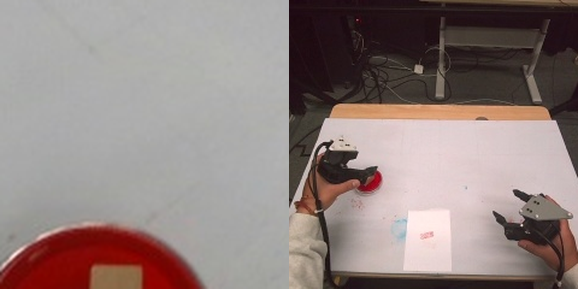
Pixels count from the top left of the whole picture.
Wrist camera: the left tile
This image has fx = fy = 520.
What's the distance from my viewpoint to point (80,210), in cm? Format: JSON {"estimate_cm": 20}
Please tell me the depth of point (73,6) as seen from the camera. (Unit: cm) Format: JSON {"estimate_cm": 26}
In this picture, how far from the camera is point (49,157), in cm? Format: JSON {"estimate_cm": 21}
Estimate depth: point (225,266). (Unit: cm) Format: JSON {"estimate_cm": 19}
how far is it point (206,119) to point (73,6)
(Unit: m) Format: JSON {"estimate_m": 0.09}
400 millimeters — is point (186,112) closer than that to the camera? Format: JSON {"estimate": true}
